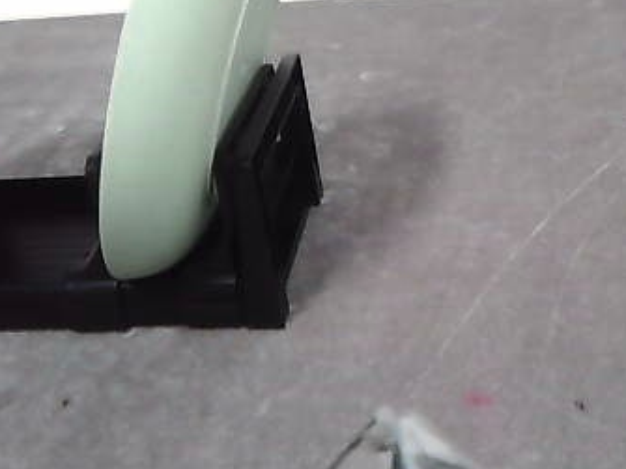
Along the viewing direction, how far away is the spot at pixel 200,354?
approx. 0.352 m
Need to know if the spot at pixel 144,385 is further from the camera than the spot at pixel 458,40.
nope
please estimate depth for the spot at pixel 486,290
approx. 0.361 m
